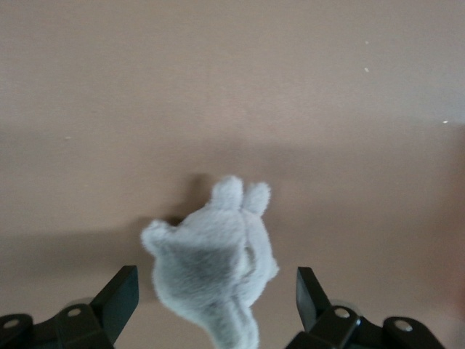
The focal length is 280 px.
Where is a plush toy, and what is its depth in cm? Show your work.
Position in the image: (215, 263)
Endpoints: (153, 272), (274, 259)
Size in the image = √((274 - 153)² + (272 - 259)²) = 122 px
Real size ≈ 8.5 cm
Distance = focal length × real size / size in the image = 280 × 8.5 / 122 = 19.5 cm
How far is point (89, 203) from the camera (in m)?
0.206
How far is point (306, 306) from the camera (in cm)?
12.8
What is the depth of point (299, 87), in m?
0.249
